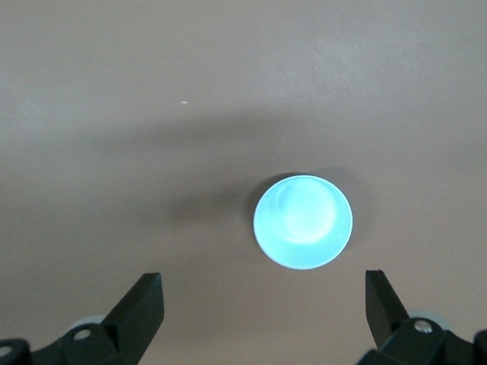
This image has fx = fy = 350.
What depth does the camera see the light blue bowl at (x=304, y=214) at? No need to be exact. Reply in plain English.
Relative to the camera, the light blue bowl at (x=304, y=214) sits at a depth of 462 millimeters.

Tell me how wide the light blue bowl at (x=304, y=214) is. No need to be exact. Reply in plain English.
To fit around the light blue bowl at (x=304, y=214), the fingers should spread 120 millimeters.

